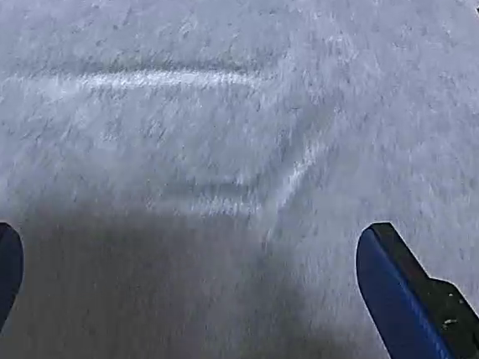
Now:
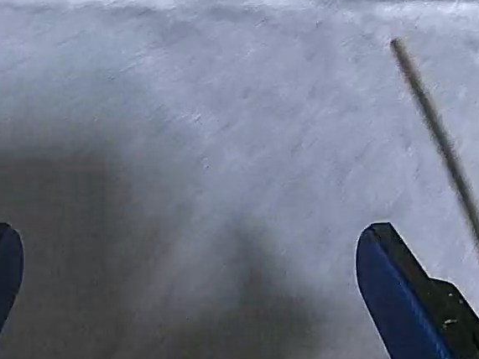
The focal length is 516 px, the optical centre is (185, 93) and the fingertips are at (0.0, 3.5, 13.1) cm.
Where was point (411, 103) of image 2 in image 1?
out of view
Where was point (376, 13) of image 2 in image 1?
out of view
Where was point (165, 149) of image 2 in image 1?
[322, 58]
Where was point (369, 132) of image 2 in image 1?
[467, 62]
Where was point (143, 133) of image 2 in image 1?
[304, 47]
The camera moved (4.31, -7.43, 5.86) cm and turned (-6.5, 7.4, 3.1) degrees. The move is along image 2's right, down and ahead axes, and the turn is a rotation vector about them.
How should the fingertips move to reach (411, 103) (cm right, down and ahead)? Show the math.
Same point in image 1: out of view, so can't triangulate
Depth by eye ≈ 23.7 cm
Right of the camera ≈ 11.2 cm
Down from the camera ≈ 0.5 cm
Offset = (right, down, depth) − fingertips = (11.2, 0.5, 23.7) − (0.0, 3.5, 13.1) = (11.2, -3.0, 10.6) cm
Between the fingers? no
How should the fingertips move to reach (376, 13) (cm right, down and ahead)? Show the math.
Same point in image 1: out of view, so can't triangulate
Depth by eye ≈ 27.4 cm
Right of the camera ≈ 10.8 cm
Down from the camera ≈ -4.5 cm
Offset = (right, down, depth) − fingertips = (10.8, -4.5, 27.4) − (0.0, 3.5, 13.1) = (10.8, -8.0, 14.3) cm
Between the fingers? no
